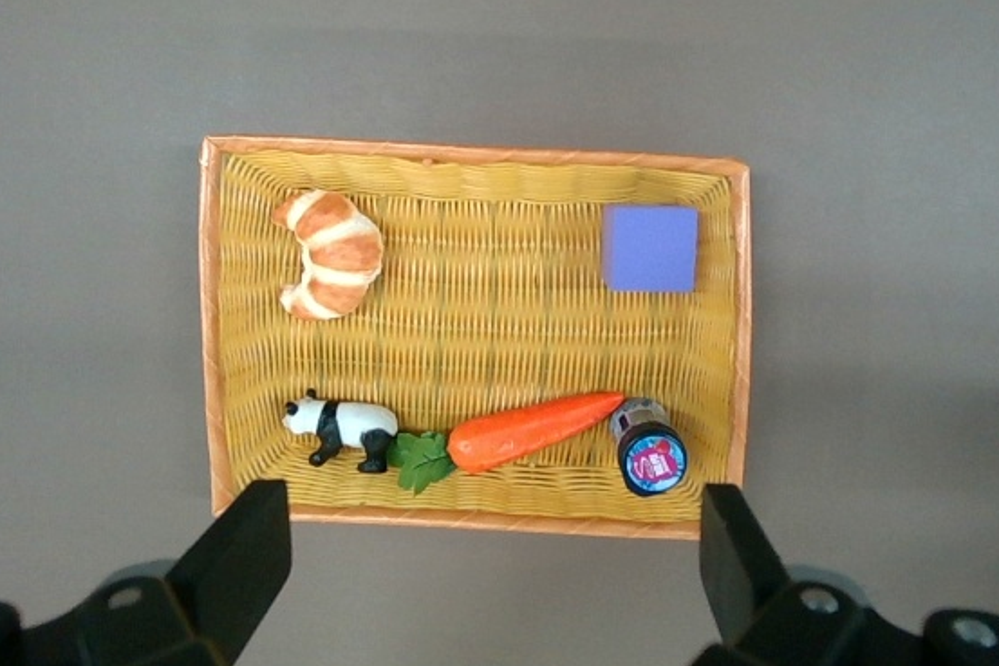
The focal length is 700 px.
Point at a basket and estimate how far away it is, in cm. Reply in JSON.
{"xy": [490, 314], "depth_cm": 56.7}
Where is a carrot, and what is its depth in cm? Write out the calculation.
Pixel: (490, 441)
Opposite edges: (451, 454), (624, 397)
Size in pixels = sqrt((624 - 451)^2 + (454 - 397)^2) = 182 px
True size: about 14.2 cm
Distance = focal length * true size / size in pixels = 700 * 14.2 / 182 = 54.6 cm
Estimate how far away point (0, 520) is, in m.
0.581
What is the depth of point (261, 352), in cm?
54.8
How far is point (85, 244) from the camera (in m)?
0.565
